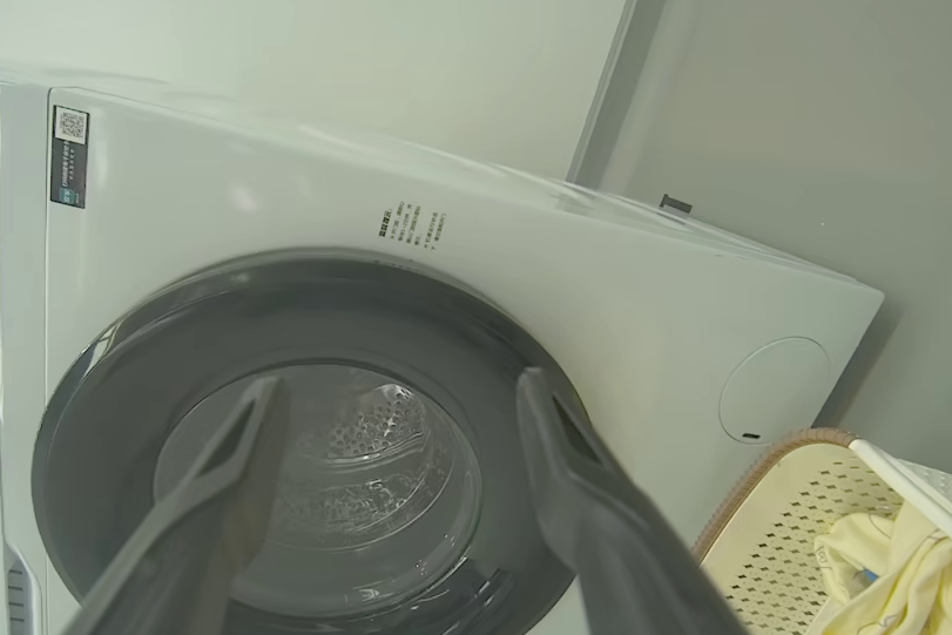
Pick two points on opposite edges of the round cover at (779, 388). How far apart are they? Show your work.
Real size ~ 11.0 cm
Opposite edges: (720, 418), (830, 363)
Size in the image = sqrt((830 - 720)**2 + (418 - 363)**2) = 123 px
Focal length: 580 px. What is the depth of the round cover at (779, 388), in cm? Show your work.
Depth = focal length * real size / size in the image = 580 * 11.0 / 123 = 51.9 cm
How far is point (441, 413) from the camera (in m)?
0.51
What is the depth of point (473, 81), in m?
1.01
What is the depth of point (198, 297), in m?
0.39
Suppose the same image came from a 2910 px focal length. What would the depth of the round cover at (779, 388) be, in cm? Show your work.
Depth = focal length * real size / size in the image = 2910 * 11.0 / 123 = 260.2 cm
